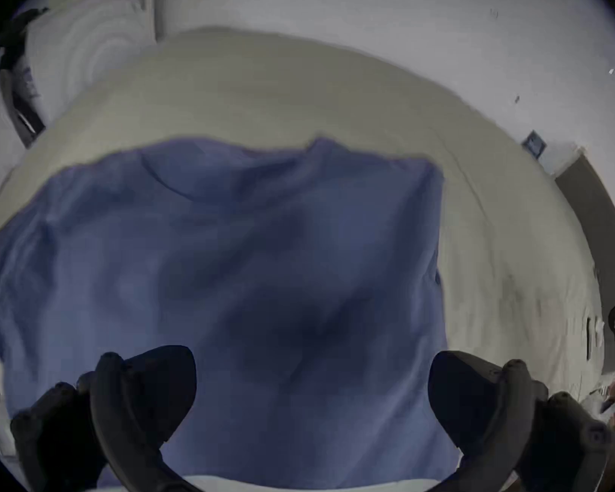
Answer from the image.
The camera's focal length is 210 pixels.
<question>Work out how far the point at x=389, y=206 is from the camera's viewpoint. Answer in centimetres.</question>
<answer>18.4 centimetres.</answer>
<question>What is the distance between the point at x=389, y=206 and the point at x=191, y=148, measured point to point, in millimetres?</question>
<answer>That's roughly 194 millimetres.</answer>
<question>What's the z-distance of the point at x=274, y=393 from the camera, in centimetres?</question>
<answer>Looks like 10.8 centimetres.</answer>
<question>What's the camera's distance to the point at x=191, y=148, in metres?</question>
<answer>Estimated at 0.171 metres.</answer>
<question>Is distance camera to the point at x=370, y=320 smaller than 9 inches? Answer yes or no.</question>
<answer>Yes.</answer>
